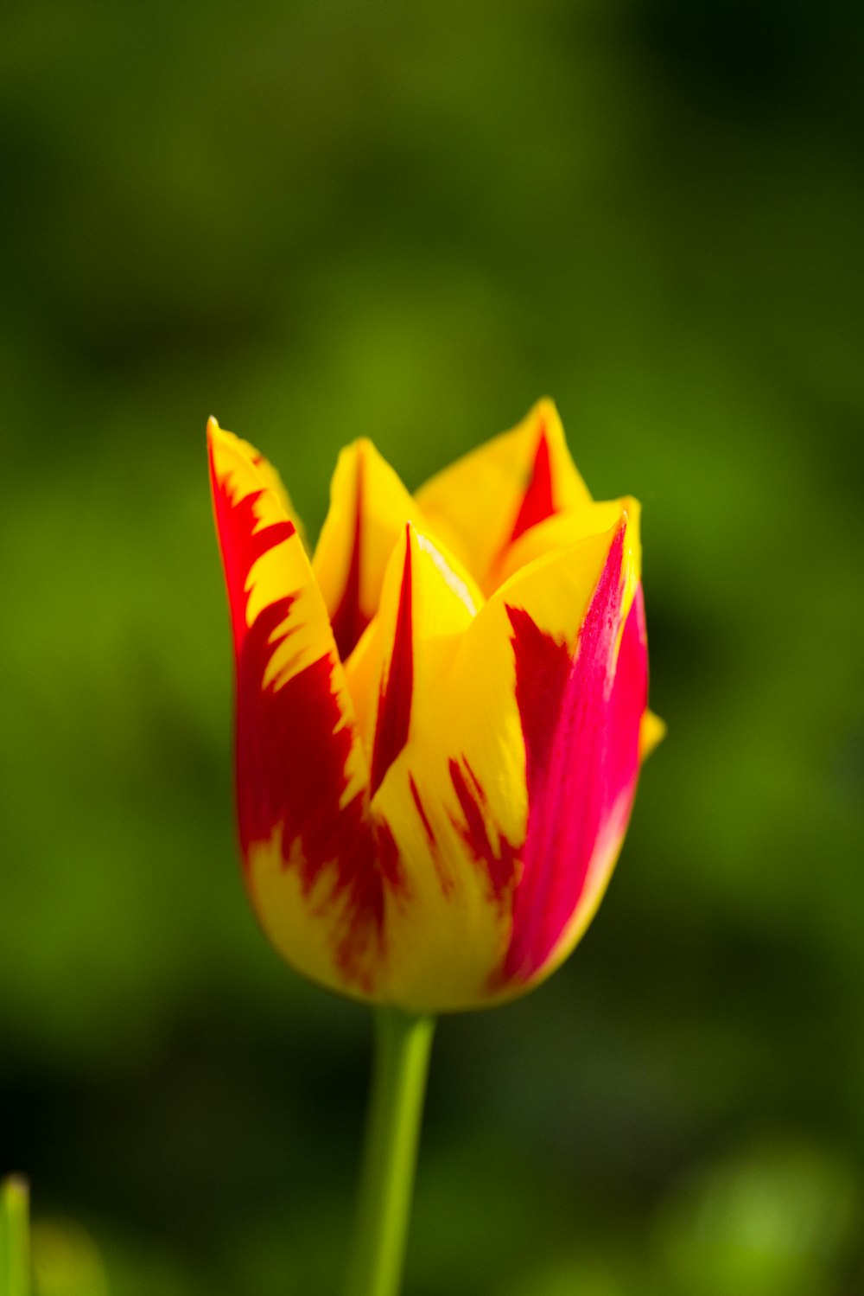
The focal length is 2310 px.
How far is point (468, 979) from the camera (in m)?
0.23
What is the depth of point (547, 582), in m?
0.21
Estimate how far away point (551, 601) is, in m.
0.21
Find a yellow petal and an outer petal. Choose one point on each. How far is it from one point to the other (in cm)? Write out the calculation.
Yellow petal: at (490, 789), depth ≈ 22.2 cm
Outer petal: at (295, 743), depth ≈ 22.7 cm
Gap in the image plane ≈ 2.0 cm
Depth gap = 22.7 - 22.2 = 0.5 cm
Total distance = √(gap in the image plane² + depth gap²) = √(2.0² + 0.5²) = 2.1 cm
